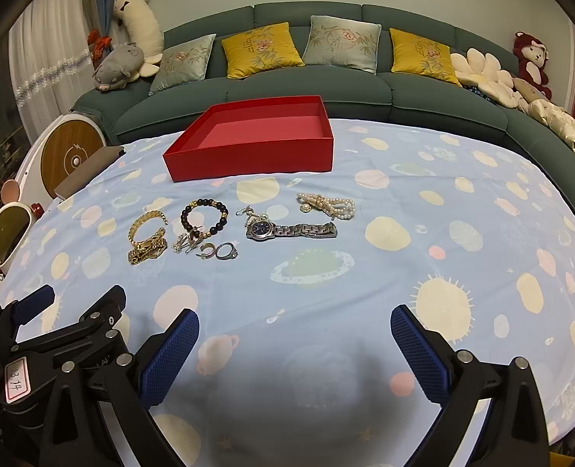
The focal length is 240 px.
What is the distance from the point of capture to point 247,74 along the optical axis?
3.415 ft

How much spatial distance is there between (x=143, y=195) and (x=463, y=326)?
0.433m

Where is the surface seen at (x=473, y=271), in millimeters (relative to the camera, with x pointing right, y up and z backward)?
(186, -37, -180)

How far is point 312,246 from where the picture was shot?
0.223m

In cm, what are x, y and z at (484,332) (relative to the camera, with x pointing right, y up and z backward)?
(17.1, -8.5, -13.7)

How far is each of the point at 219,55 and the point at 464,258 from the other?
157.5 centimetres

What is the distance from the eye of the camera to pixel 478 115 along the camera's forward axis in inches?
28.46

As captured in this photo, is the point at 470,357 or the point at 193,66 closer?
the point at 470,357

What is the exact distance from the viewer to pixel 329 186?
28.2cm

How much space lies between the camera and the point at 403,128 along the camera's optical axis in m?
0.413

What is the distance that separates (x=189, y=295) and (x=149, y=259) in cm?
7.7

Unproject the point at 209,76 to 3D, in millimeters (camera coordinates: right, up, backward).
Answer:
(-488, 972, -1165)

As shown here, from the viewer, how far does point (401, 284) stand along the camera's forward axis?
18.4 cm

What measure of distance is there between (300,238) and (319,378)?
5.22 inches

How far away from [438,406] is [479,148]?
20.40 inches

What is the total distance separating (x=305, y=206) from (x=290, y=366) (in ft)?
0.548

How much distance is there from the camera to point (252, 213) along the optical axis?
0.853ft

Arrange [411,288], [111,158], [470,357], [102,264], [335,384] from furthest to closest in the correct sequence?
[111,158]
[102,264]
[411,288]
[335,384]
[470,357]

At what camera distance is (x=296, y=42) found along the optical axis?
1062 mm

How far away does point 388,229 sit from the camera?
0.229 metres

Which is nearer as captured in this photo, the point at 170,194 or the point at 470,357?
the point at 470,357

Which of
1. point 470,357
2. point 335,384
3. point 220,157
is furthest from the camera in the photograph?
point 220,157
